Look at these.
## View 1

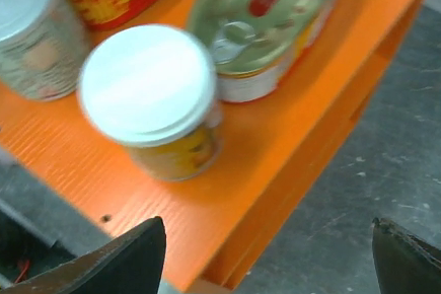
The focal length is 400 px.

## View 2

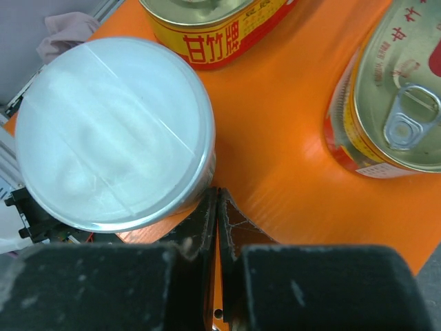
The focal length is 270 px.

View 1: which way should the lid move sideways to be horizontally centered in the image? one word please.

Right.

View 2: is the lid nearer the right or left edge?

Left.

